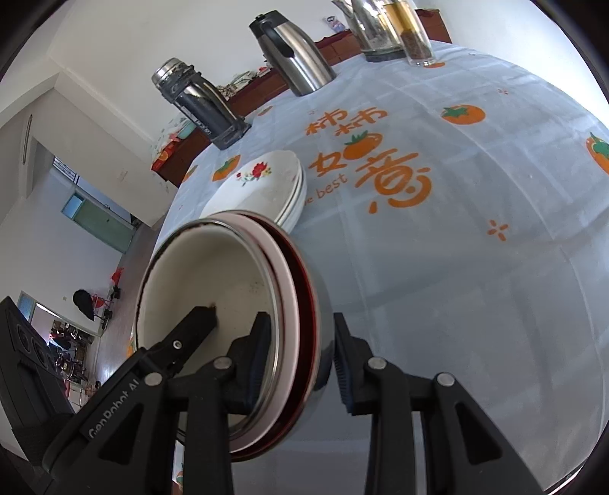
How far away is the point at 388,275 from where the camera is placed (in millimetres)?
169

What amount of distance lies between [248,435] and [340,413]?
0.284ft

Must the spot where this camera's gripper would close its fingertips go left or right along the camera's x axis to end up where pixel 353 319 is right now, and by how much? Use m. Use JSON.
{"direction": "right", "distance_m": 0.040}

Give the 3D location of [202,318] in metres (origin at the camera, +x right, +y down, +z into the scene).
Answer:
(-0.060, 0.037, 0.136)

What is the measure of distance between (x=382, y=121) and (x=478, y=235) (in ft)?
0.710

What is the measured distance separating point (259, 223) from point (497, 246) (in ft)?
0.543

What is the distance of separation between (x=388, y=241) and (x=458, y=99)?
257 millimetres

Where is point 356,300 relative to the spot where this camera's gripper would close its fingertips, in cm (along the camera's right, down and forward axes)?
(4.4, -0.6, 4.5)

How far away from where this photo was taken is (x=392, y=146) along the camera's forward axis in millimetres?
231

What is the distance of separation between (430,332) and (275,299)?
0.109 meters

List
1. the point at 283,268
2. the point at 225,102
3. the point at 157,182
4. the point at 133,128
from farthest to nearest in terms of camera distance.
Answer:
1. the point at 157,182
2. the point at 133,128
3. the point at 225,102
4. the point at 283,268

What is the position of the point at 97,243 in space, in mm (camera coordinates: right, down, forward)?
(-4908, -409, 4125)

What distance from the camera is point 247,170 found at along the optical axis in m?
0.317

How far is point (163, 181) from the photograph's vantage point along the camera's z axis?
296.7 centimetres

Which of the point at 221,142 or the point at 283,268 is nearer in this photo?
the point at 283,268

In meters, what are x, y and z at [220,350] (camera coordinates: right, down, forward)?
(-0.051, 0.059, 0.140)

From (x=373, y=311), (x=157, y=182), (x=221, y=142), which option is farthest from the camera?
(x=157, y=182)

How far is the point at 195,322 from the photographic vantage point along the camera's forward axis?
13.0 cm

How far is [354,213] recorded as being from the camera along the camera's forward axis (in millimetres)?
217

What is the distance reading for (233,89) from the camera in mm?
1889

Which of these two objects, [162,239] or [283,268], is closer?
[283,268]

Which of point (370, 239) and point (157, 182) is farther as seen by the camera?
point (157, 182)

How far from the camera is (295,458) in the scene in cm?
13.1

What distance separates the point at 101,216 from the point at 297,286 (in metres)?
6.754

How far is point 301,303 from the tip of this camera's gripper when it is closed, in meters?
0.044

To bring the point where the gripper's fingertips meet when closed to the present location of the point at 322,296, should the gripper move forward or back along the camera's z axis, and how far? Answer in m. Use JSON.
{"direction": "back", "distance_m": 0.031}

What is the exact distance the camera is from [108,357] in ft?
9.282
